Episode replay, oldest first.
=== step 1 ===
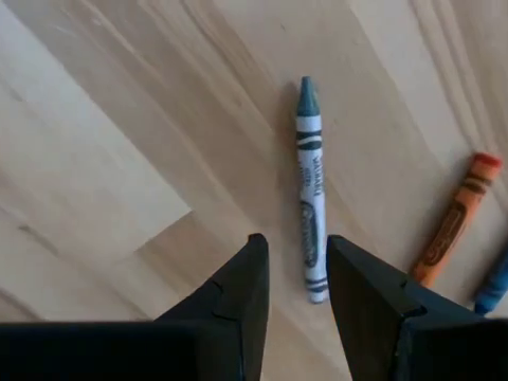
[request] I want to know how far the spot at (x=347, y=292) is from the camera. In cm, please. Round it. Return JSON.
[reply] {"value_cm": 8}
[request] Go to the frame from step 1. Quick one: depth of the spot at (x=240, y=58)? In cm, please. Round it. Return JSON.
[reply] {"value_cm": 11}
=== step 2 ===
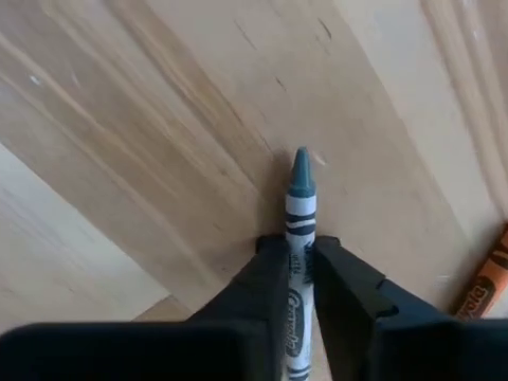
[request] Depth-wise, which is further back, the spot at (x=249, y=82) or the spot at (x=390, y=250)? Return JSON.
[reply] {"value": "spot at (x=390, y=250)"}
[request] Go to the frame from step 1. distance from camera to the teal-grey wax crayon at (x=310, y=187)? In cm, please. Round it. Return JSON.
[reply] {"value_cm": 13}
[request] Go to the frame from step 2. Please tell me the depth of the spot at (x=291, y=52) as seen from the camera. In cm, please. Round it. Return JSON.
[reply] {"value_cm": 8}
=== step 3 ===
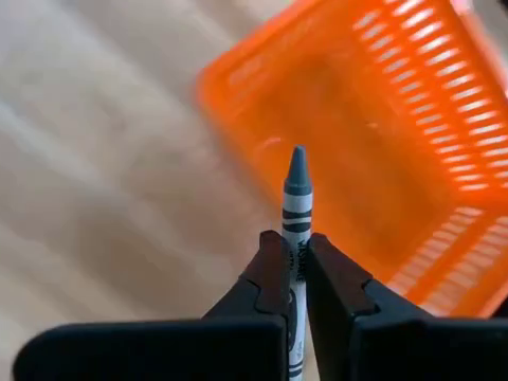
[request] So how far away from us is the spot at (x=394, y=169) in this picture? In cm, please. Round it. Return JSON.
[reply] {"value_cm": 19}
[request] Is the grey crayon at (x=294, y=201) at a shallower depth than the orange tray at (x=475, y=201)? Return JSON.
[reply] {"value": true}
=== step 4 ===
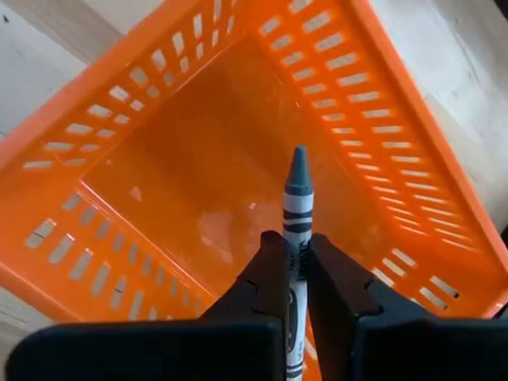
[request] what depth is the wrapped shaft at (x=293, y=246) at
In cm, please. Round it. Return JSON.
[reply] {"value_cm": 10}
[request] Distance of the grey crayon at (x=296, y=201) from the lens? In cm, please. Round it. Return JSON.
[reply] {"value_cm": 9}
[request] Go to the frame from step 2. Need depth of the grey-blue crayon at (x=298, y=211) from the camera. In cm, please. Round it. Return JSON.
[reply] {"value_cm": 9}
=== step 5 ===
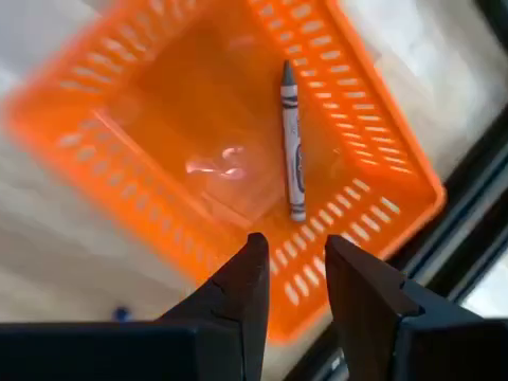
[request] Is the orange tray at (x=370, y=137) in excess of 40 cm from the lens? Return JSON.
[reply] {"value": false}
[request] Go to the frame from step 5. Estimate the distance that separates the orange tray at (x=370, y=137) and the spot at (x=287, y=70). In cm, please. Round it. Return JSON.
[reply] {"value_cm": 6}
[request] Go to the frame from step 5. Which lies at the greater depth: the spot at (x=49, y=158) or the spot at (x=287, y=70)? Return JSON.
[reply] {"value": "spot at (x=287, y=70)"}
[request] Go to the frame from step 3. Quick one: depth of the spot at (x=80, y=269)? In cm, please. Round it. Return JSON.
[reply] {"value_cm": 16}
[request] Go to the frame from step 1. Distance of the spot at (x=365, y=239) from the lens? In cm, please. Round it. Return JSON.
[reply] {"value_cm": 14}
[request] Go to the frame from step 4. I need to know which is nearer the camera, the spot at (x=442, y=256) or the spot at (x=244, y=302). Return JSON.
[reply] {"value": "spot at (x=244, y=302)"}
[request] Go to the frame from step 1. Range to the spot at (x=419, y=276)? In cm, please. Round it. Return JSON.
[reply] {"value_cm": 14}
